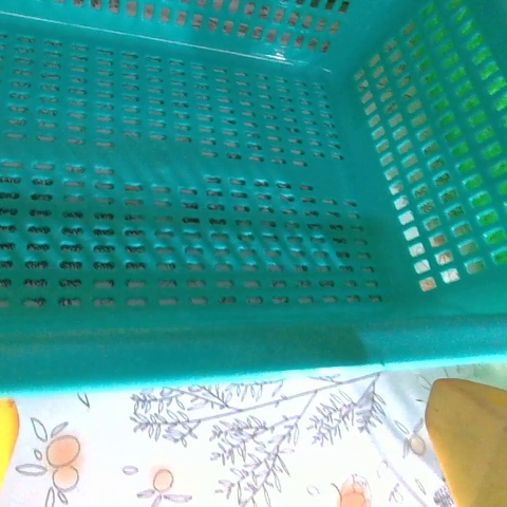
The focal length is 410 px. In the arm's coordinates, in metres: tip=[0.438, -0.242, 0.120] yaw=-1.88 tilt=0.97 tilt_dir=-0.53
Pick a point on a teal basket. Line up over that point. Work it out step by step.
Teal basket: at (128, 190)
Spot straight below the gripper: (151, 436)
Offset right in the image ≈ -0.021 m
Offset up in the image ≈ 0.119 m
Image right, in the arm's axes = (cos(yaw), sin(yaw)) = (cos(-1.88), sin(-1.88)) = (-0.304, -0.953)
Image up, in the arm's axes = (-sin(yaw), cos(yaw)) = (0.953, -0.304)
Move = offset right × image right + offset up × image up = -0.021 × (-0.304, -0.953) + 0.119 × (0.953, -0.304) = (0.120, -0.016) m
Goal = tip + move = (0.438, -0.242) + (0.120, -0.016) = (0.558, -0.258) m
Length of the move = √(0.120² + (-0.016)²) = 0.121 m
Lined up to begin with (within 0.02 m)? 0.121 ≥ 0.02, so no
